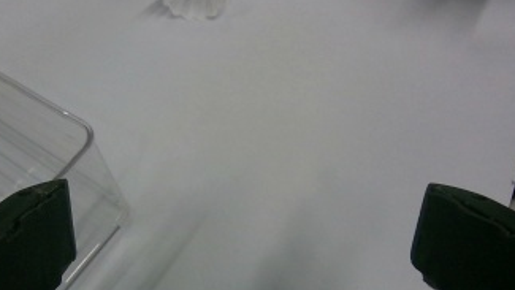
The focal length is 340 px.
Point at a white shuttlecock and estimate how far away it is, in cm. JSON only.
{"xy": [200, 8], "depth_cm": 30.6}
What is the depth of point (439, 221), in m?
0.079
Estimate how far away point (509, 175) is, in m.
0.217
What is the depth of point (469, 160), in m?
0.223
